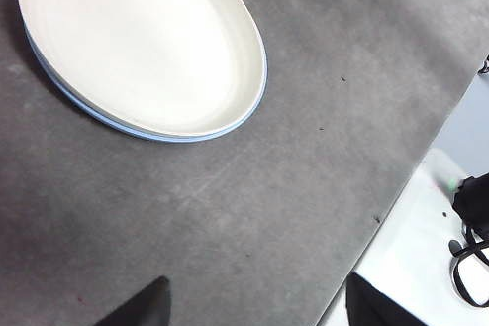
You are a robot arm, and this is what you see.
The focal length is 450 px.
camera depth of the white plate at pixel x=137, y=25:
38.8 centimetres
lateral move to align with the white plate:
10.7 centimetres to the left
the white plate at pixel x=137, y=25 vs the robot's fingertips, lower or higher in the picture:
higher
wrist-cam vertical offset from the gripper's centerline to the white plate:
6.0 centimetres up
